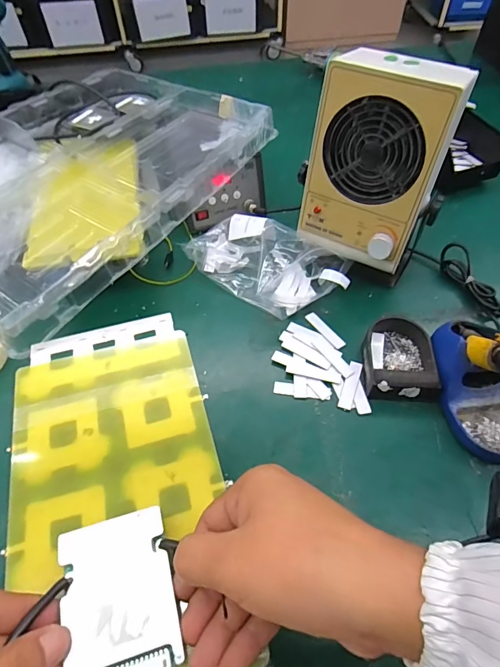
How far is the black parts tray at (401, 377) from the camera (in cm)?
49.3
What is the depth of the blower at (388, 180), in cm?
51.5
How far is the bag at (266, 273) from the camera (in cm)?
57.7
